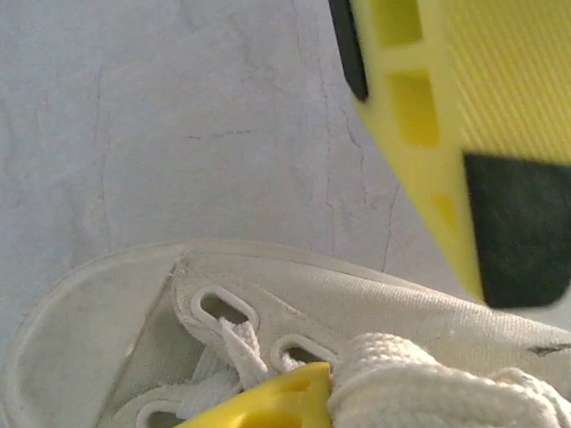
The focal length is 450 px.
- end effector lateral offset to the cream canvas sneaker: 5.6 cm left
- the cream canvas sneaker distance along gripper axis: 4.0 cm
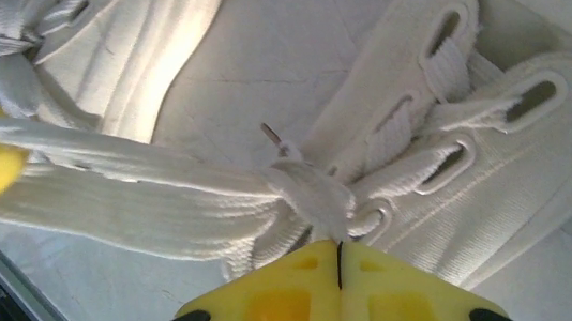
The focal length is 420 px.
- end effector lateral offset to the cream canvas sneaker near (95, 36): 13.7 cm left
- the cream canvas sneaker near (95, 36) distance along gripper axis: 16.3 cm
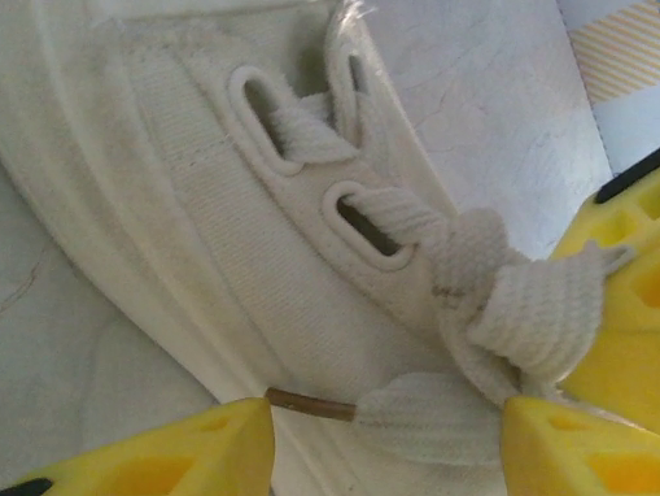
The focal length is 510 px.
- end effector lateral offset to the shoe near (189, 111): 3.5 cm left
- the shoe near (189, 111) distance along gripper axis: 2.3 cm
